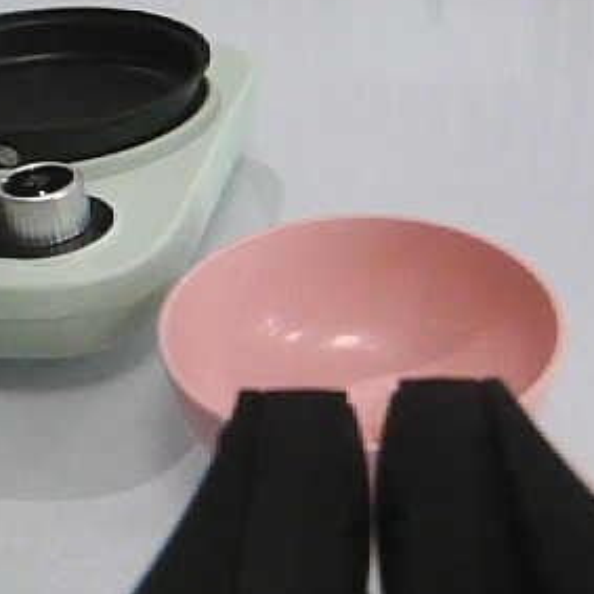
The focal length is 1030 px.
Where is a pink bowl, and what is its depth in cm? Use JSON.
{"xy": [349, 305], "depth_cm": 39.6}
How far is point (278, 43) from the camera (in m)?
0.753
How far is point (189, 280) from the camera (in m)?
0.356
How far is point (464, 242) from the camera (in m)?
0.387
